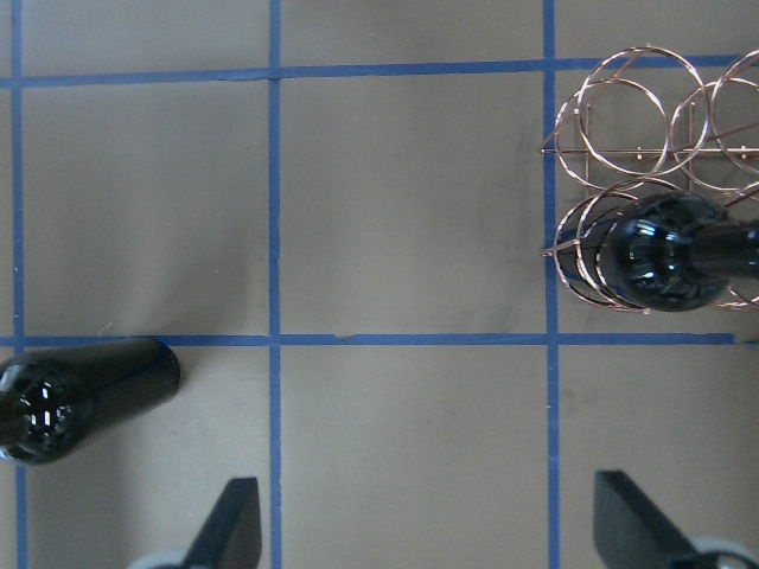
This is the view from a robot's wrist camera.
- To aim straight at the blue tape grid seen at (x=549, y=64), how far up or down in the gripper frame should the gripper travel, in cm? No need to be exact.
- Up 22 centimetres.
- what depth is the blue tape grid seen at (x=549, y=64) at
Answer in cm. No need to be exact.
- ~48 centimetres.
- Horizontally speaking, is the blue tape grid seen at (x=549, y=64) right of the tool tip?
- Yes.
